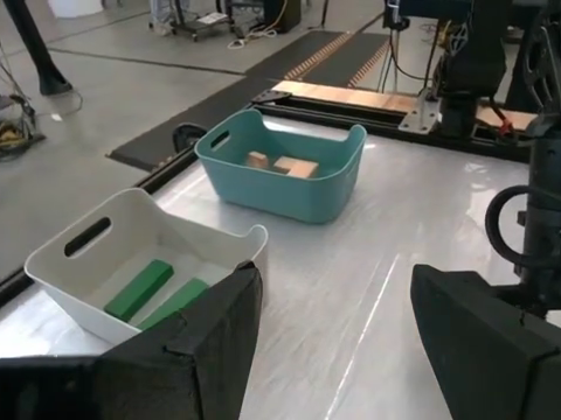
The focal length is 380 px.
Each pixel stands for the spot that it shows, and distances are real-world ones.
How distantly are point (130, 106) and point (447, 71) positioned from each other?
10.598 feet

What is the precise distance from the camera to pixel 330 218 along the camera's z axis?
490mm

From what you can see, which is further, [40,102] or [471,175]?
[40,102]

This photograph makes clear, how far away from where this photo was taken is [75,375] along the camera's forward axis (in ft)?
0.117

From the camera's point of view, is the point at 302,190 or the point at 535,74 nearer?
the point at 535,74

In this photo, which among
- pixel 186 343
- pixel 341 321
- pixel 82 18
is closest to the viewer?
pixel 186 343

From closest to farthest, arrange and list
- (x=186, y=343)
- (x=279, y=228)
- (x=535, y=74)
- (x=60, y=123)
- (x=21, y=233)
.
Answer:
(x=186, y=343) → (x=535, y=74) → (x=279, y=228) → (x=21, y=233) → (x=60, y=123)

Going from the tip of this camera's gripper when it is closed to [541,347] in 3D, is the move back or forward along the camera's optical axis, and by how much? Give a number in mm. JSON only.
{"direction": "back", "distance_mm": 50}

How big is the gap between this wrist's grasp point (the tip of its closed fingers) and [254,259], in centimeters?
24.1

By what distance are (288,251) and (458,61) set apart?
0.347m

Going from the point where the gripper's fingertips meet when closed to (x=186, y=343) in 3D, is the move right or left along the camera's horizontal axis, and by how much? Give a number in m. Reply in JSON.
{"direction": "left", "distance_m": 0.032}

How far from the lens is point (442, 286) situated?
8.7 centimetres

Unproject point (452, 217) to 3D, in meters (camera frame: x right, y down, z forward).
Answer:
(0.227, 0.010, 0.482)

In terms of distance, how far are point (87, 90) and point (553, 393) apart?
13.945 ft

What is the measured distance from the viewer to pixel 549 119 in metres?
0.222

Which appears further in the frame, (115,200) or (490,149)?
(490,149)

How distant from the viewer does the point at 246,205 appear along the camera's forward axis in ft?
1.740

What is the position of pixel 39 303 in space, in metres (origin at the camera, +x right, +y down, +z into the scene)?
(-0.270, 0.106, 0.438)

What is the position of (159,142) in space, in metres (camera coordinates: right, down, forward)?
(-0.854, -0.477, 2.749)

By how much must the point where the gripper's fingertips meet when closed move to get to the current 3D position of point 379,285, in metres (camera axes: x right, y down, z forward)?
(0.093, 0.064, 0.305)

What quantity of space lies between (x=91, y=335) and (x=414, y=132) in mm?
542

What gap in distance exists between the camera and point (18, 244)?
2.031 m

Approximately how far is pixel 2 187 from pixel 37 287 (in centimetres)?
253.5

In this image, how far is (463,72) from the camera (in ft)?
1.670

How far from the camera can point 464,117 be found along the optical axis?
1.886 feet

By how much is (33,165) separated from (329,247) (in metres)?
2.866

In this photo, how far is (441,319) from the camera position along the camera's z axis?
0.085m
